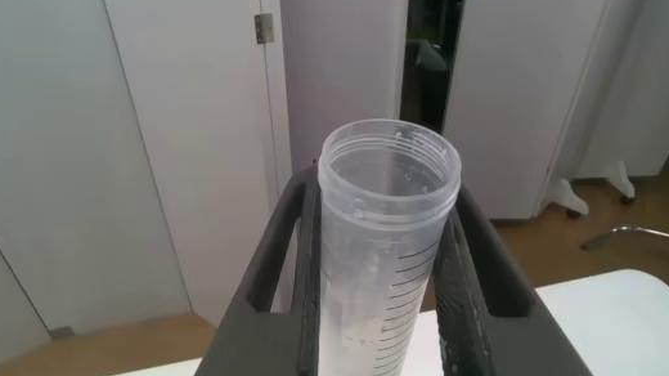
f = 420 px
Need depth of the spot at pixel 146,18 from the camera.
Looking through the camera, the spot at pixel 146,18 is about 78.5 cm away.

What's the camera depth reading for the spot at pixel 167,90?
Measured from the camera, the spot at pixel 167,90 is 84.7 cm away.

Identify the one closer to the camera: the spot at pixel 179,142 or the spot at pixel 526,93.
Between the spot at pixel 526,93 and the spot at pixel 179,142, the nearer to the camera turns out to be the spot at pixel 179,142.

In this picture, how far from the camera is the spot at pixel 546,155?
From the viewpoint of this photo, the spot at pixel 546,155 is 142.6 cm away.

